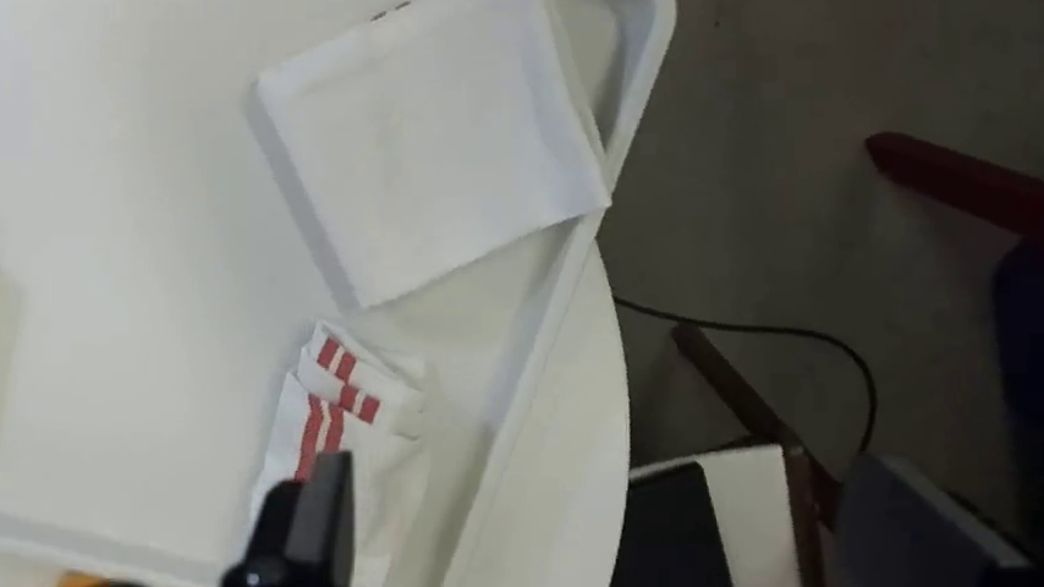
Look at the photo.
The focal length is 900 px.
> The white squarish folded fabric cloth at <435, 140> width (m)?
0.178 meters
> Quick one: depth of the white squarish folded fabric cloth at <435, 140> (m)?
0.512 meters
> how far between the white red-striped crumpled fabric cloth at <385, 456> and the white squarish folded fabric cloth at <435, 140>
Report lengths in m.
0.193 meters
